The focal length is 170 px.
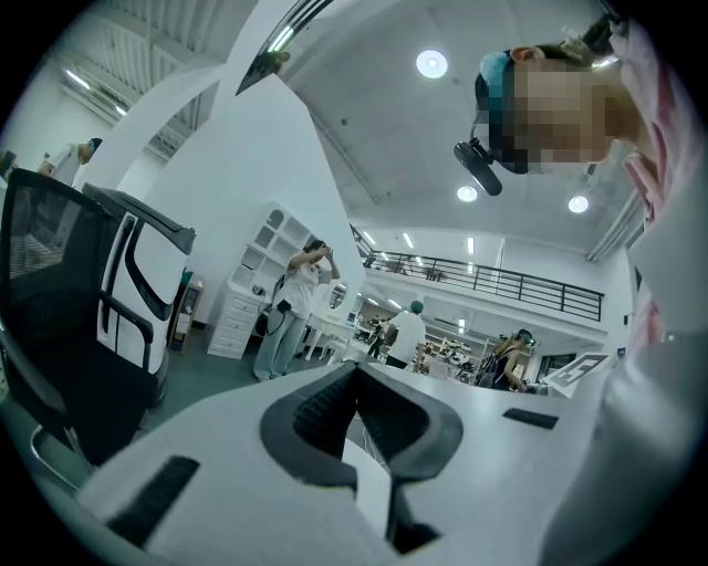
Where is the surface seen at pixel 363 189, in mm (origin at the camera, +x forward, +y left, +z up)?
(6291, -410, 3747)

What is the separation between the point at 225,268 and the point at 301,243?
1074 millimetres

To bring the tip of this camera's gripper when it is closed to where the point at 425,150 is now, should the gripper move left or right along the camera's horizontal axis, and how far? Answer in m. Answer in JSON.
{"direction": "right", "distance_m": 2.157}

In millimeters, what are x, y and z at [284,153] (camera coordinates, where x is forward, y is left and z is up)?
(1917, 969, 1818)

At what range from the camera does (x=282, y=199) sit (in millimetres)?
2093

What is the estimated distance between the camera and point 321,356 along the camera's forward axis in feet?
9.220

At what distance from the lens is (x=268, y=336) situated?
1.457 m

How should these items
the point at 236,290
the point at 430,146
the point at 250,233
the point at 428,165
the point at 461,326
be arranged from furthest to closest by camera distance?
the point at 461,326 > the point at 428,165 > the point at 430,146 > the point at 250,233 > the point at 236,290

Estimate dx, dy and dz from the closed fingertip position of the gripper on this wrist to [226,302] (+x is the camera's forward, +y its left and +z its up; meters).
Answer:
(1.284, 1.251, -0.155)

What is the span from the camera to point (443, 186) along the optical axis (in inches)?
188.31

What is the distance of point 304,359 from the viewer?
2459 mm

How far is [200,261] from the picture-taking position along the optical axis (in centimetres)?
151.2

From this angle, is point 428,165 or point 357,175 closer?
point 428,165

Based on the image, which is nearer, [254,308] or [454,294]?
[254,308]

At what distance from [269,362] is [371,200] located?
684.9 cm

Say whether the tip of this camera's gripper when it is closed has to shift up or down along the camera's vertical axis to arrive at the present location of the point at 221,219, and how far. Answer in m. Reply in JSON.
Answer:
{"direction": "up", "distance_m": 0.781}

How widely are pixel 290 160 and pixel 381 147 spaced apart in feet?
13.644

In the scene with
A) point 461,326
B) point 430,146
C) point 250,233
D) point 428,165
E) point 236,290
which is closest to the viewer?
point 236,290

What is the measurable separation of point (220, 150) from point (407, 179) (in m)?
5.679

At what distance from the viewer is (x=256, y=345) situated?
6.800 feet

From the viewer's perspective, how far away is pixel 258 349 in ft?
6.540

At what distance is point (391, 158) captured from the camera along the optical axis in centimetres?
483.4

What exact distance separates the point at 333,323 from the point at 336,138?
6153mm

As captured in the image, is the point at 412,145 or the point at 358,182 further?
the point at 358,182

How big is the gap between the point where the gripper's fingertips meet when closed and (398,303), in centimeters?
650.1

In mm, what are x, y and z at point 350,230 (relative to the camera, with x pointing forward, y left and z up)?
(3241, 64, 1014)

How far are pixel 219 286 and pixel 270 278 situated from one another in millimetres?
661
